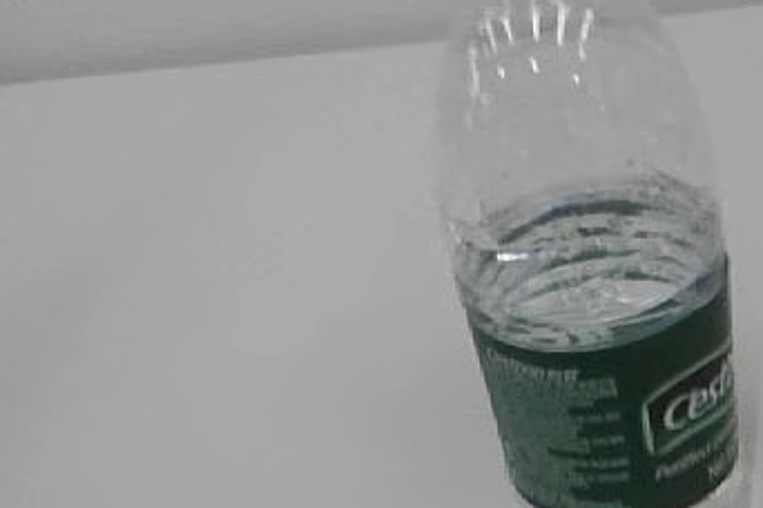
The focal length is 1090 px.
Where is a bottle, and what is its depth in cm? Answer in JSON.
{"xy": [610, 310], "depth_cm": 22.2}
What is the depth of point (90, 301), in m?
0.443
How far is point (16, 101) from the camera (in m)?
0.647
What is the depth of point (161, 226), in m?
0.483
